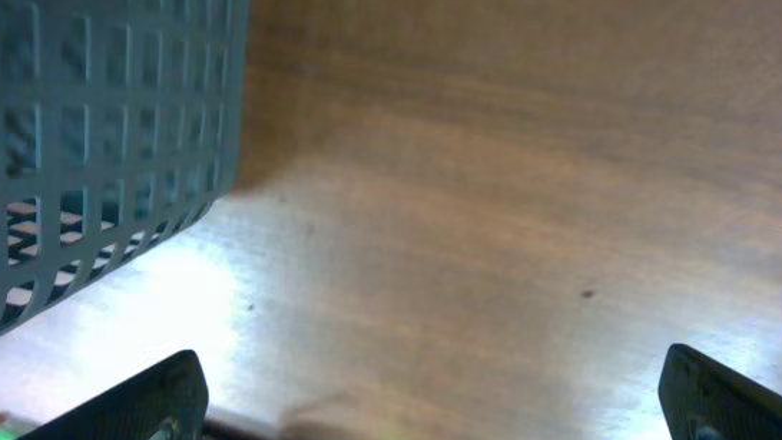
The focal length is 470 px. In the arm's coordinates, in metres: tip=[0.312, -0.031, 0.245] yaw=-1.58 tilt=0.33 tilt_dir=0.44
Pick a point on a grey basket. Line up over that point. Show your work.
Grey basket: at (112, 26)
Spot straight below the gripper: (486, 200)
Offset right in the picture ≈ -0.163 m
Offset up in the picture ≈ 0.094 m
Picture right, in the arm's axes = (cos(yaw), sin(yaw)) = (cos(-1.58), sin(-1.58)) = (-0.009, -1.000)
Picture up, in the arm's axes = (-sin(yaw), cos(yaw)) = (1.000, -0.009)
Move = offset right × picture right + offset up × picture up = -0.163 × (-0.009, -1.000) + 0.094 × (1.000, -0.009) = (0.095, 0.162) m
Goal = tip + move = (0.312, -0.031) + (0.095, 0.162) = (0.407, 0.131) m
Distance to move = √(0.095² + 0.162²) = 0.188 m
Lined up before moving (within 0.02 m)? 0.188 ≥ 0.02, so no
